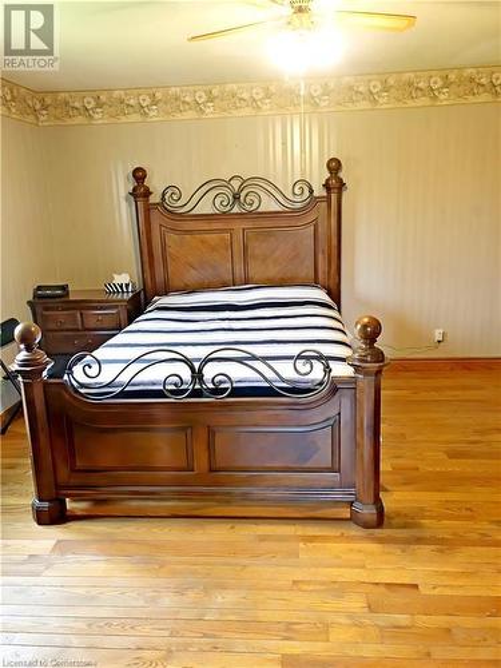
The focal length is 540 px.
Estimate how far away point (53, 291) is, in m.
4.07
